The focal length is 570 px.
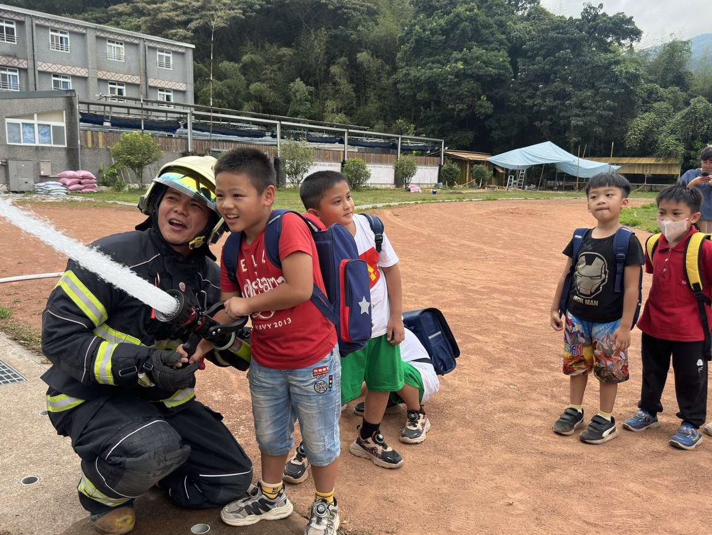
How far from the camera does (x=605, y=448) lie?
12.9 feet

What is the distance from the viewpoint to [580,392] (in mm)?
4177

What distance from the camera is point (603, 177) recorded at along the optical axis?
152 inches

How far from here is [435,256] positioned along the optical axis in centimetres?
1233

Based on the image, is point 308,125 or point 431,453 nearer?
point 431,453

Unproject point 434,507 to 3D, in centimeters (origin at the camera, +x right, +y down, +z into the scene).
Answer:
(43, 130, 309)

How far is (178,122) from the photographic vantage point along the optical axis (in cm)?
2913

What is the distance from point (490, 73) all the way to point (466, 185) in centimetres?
1020

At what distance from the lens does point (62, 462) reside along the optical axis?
320 centimetres

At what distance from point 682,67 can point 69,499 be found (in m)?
57.9

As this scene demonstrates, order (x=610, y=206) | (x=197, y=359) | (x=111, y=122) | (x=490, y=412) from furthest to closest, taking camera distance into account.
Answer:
(x=111, y=122) > (x=490, y=412) > (x=610, y=206) > (x=197, y=359)

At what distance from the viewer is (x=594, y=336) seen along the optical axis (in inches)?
155

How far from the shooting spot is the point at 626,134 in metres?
43.1

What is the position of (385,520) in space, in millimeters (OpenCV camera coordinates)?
(152, 1306, 2943)

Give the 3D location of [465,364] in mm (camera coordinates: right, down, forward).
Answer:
(1072, 953, 5584)

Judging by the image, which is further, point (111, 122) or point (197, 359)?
point (111, 122)

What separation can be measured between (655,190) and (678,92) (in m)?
10.3

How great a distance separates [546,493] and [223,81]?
50.5 meters

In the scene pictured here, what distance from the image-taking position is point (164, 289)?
2790 millimetres

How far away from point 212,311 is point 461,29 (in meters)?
48.5

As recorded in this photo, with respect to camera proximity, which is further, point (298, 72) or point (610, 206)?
point (298, 72)

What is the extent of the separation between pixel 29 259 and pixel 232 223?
853 cm

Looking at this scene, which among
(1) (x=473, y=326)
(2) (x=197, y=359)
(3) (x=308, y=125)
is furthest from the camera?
(3) (x=308, y=125)
